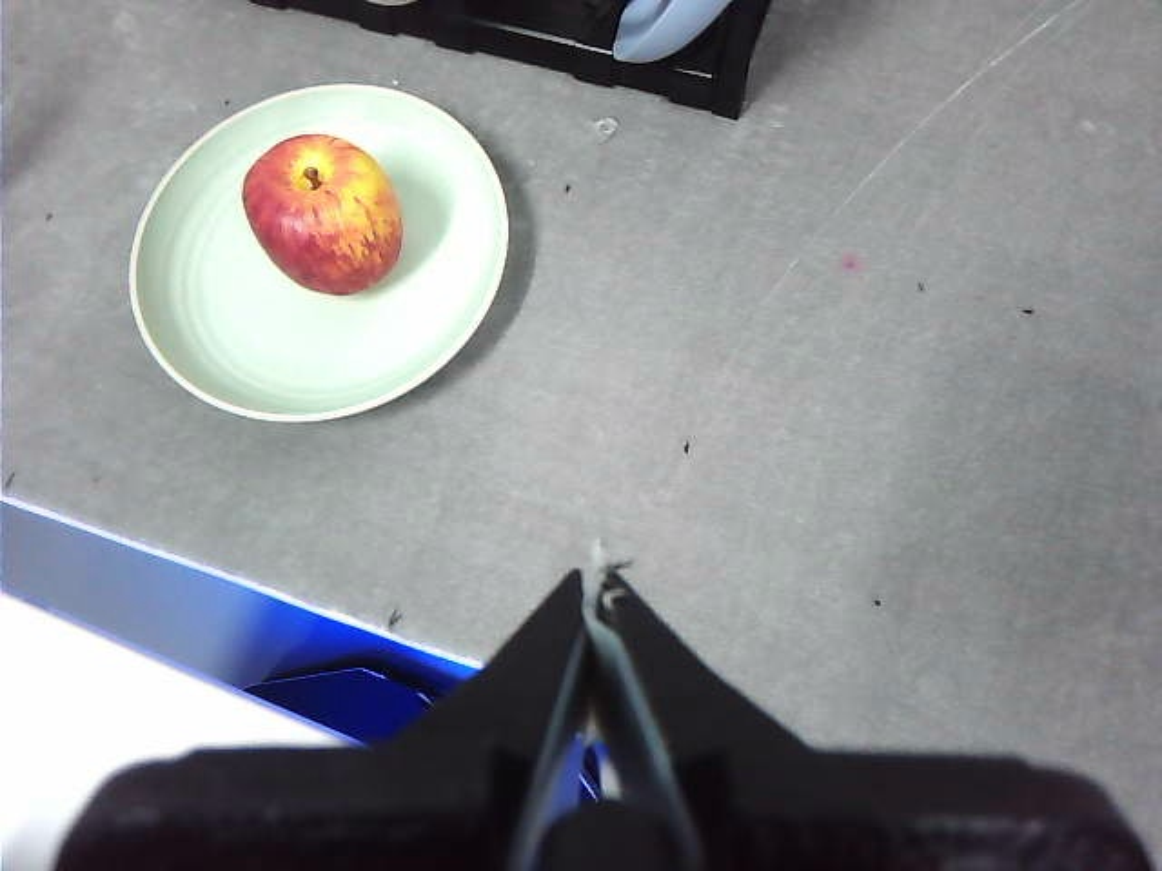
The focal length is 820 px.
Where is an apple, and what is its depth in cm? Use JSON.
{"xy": [324, 213], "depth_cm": 38.1}
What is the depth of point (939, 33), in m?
0.471
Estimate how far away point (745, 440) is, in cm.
40.3
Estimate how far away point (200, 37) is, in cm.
50.6
